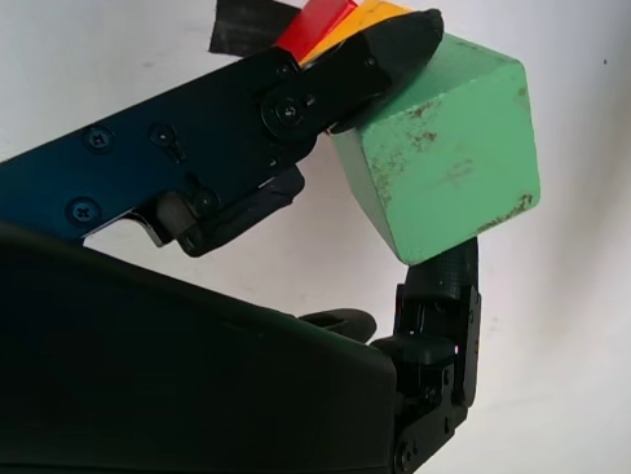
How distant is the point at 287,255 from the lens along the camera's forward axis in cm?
31.7

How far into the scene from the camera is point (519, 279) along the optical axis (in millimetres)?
380

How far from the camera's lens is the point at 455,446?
1.566 ft

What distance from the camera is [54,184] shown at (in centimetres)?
7.3

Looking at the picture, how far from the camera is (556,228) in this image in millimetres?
362

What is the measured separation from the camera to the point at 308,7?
0.773 ft

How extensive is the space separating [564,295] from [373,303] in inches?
6.70

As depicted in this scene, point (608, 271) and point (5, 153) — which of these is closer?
point (5, 153)

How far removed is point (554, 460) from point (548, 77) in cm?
43.9

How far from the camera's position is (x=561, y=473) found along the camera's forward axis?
1.850 ft

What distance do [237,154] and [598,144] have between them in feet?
1.059

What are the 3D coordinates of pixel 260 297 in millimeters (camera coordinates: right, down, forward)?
(-35, 38, 329)

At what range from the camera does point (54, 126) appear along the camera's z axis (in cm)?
24.5

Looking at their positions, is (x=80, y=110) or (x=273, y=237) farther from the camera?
(x=273, y=237)

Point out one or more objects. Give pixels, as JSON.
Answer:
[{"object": "green block", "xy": [445, 156]}]

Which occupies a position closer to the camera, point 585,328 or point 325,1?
point 325,1

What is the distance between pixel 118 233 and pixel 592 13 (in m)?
0.296

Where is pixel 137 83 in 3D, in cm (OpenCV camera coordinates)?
(-8.3, -7.2, 24.4)
